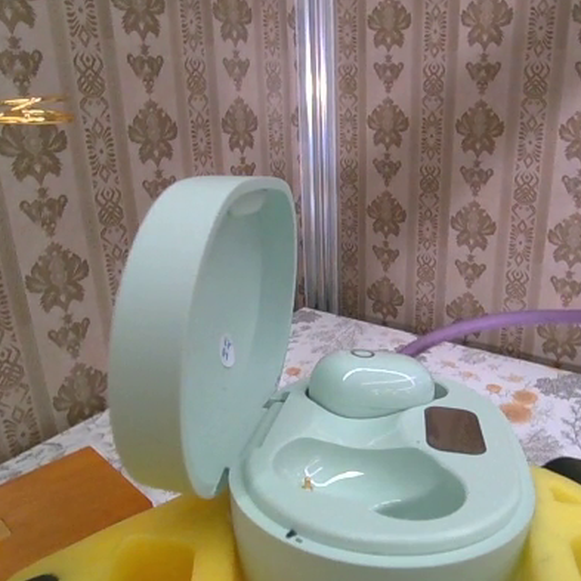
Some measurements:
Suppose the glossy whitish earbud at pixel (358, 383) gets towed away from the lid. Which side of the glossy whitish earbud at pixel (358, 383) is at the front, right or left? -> Right
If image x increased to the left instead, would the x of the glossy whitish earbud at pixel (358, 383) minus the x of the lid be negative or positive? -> Negative
